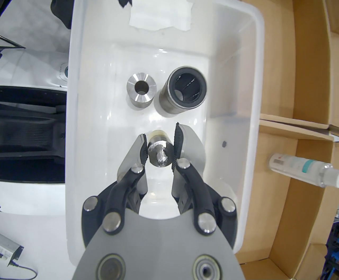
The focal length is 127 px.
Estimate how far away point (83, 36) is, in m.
0.110
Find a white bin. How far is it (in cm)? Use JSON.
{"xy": [238, 127], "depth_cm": 15.6}
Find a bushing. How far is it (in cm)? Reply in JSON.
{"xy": [141, 90], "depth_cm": 17.3}
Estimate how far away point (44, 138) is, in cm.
44.7
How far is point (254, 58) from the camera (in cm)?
13.6
